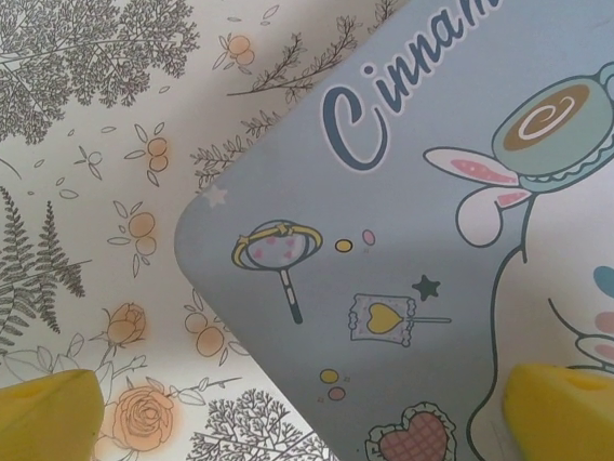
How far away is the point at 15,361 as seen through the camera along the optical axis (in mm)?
187

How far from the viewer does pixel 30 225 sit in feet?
0.646

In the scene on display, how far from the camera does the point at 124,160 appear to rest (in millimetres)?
196

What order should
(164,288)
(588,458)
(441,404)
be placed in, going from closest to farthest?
(588,458) → (441,404) → (164,288)

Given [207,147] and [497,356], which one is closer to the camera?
[497,356]

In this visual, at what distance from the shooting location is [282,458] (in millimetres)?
166

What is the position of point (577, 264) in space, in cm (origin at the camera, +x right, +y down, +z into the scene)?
(6.4, 0.8, 10.0)

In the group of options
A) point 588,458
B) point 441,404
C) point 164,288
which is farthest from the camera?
point 164,288

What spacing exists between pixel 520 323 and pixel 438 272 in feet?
0.072

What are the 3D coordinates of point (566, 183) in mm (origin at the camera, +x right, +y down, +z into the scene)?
(63, -11, 102)

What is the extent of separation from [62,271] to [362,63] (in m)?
0.165

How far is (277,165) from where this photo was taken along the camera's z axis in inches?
4.10

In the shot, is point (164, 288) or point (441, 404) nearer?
point (441, 404)

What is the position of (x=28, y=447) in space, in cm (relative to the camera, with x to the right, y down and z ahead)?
(-4.8, 3.7, 7.1)

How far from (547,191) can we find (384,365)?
0.057 meters

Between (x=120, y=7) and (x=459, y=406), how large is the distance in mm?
232

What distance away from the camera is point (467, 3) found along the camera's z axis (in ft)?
0.344

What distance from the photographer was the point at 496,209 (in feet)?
0.335

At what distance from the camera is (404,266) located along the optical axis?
0.333 ft

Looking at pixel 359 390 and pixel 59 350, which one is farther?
pixel 59 350

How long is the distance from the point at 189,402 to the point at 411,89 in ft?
0.485

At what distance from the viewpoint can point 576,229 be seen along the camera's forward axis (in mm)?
100
